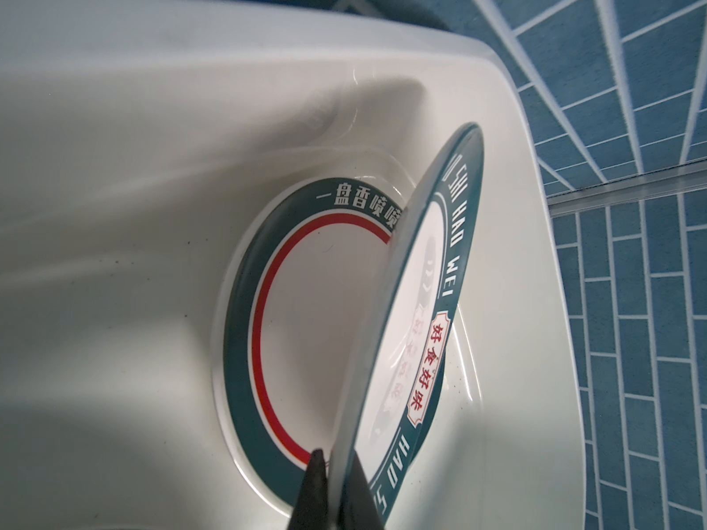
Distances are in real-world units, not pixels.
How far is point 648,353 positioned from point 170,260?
70.2 cm

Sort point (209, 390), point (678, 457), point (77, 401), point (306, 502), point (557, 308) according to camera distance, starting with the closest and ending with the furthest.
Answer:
point (306, 502), point (77, 401), point (209, 390), point (557, 308), point (678, 457)

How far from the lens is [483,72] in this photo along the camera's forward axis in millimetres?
148

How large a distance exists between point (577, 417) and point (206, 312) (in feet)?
0.95

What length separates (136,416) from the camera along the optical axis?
98mm

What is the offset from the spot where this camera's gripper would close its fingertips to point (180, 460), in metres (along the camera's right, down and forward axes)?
(-0.060, 0.014, 0.018)

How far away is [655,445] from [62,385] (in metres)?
0.76

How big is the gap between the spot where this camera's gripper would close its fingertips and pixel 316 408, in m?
0.07

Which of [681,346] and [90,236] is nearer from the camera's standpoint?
[90,236]

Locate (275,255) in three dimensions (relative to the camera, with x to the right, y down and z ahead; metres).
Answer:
(-0.040, -0.003, 0.146)

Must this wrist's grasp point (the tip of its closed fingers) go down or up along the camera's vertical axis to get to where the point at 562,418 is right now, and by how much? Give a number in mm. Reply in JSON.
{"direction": "down", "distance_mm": 61}

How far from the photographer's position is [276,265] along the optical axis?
0.15 meters

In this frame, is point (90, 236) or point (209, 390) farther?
point (209, 390)

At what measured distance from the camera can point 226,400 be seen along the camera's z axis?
12.2cm

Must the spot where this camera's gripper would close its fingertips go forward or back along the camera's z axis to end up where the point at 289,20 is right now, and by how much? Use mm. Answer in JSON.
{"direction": "back", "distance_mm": 24}

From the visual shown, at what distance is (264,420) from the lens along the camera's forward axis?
5.29 inches

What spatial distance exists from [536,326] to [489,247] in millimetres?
72

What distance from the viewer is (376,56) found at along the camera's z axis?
92 millimetres

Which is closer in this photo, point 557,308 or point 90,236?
point 90,236

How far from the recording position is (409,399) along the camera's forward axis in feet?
0.60

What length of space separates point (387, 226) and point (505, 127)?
0.09 meters

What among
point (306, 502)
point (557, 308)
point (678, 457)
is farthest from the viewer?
point (678, 457)

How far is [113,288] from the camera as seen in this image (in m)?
0.10

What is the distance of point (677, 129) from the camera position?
1.155ft

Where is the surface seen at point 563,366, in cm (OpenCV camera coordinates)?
(16.6, 7.7, 24.5)

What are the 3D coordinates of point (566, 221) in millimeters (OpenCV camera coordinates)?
(398, -72, 600)

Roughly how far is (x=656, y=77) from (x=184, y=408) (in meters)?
0.37
